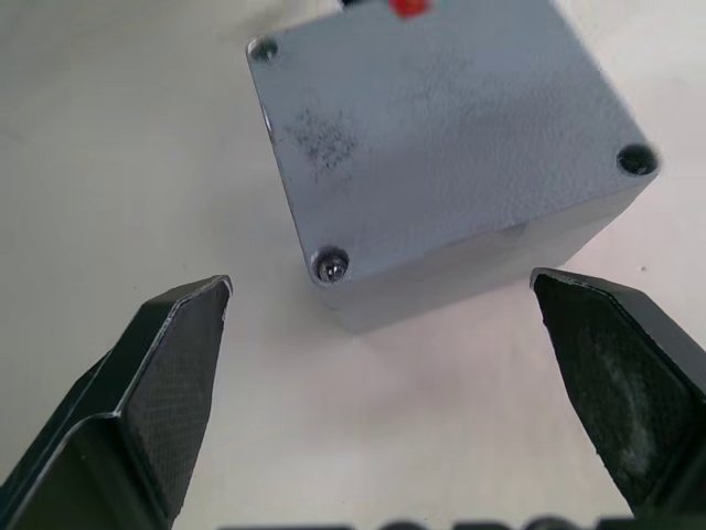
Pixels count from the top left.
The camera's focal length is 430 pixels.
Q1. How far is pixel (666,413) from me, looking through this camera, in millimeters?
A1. 61 mm.

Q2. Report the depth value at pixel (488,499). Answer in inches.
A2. 4.3 in.

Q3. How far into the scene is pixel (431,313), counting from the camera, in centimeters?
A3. 13.0 cm.

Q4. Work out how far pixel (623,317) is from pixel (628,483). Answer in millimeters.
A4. 27 mm.

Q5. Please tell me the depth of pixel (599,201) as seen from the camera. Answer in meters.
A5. 0.082 m.

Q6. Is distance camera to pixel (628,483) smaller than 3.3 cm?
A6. No.

